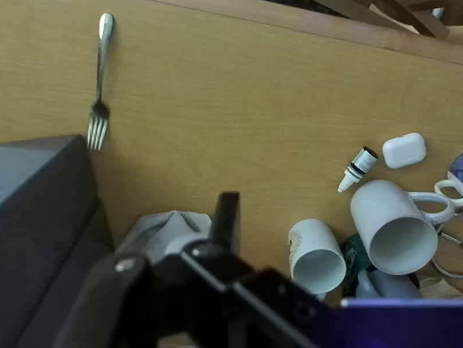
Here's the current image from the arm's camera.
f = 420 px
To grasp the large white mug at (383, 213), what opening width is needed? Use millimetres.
approx. 109 millimetres
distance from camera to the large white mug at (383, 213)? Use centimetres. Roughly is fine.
approx. 53 centimetres
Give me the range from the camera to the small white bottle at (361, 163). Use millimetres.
approx. 578 millimetres
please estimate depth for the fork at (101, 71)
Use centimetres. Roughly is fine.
approx. 51 centimetres
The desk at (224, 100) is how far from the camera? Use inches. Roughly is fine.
approx. 21 inches
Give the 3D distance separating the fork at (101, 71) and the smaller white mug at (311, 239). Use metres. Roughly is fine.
approx. 0.35 metres
